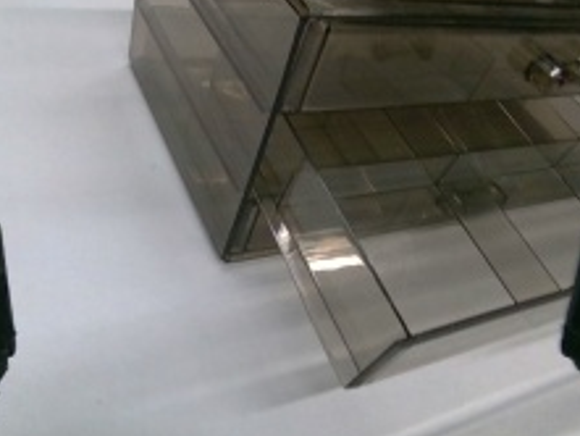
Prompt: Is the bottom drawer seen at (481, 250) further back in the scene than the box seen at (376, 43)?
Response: Yes

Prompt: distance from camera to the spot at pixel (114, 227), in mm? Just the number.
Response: 215

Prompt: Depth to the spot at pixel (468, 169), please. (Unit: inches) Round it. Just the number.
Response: 10

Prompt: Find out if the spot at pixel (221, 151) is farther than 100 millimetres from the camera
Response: Yes

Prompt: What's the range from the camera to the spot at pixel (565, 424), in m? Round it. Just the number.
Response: 0.22

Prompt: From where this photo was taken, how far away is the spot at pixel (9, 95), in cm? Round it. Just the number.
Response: 25

